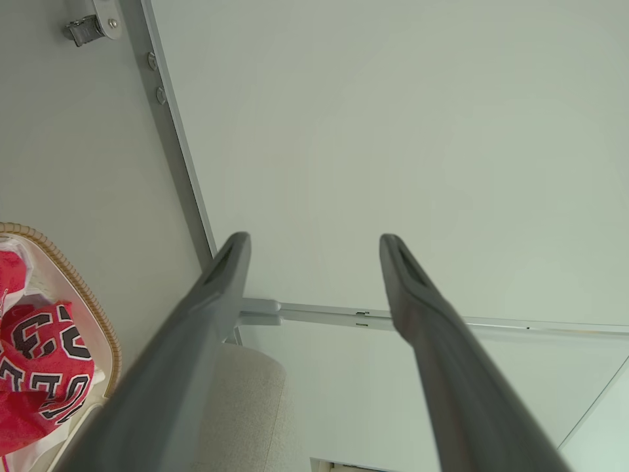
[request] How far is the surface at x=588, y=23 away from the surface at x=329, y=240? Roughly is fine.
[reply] About 63 cm
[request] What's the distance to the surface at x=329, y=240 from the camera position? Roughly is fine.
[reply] About 84 cm
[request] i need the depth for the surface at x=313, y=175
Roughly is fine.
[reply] About 75 cm
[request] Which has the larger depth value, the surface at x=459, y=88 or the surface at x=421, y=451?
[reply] The surface at x=421, y=451
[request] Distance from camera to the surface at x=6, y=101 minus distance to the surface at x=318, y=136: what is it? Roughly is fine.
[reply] About -27 cm
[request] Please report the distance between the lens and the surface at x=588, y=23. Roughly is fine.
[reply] About 50 cm
